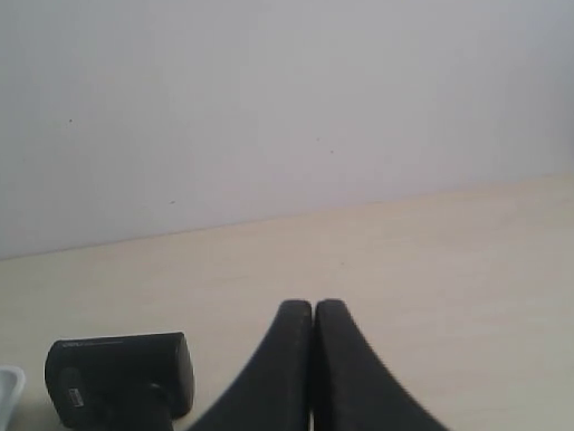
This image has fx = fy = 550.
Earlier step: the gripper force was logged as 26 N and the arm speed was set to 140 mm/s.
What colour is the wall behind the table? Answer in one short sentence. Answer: The wall is light grey.
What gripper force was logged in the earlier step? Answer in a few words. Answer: 26 N
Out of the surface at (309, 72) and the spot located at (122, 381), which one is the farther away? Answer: The surface at (309, 72).
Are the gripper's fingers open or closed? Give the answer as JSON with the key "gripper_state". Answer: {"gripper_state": "closed"}
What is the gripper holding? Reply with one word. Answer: Nothing
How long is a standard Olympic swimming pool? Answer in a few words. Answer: 50 metres long
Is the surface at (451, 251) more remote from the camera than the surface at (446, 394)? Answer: Yes.
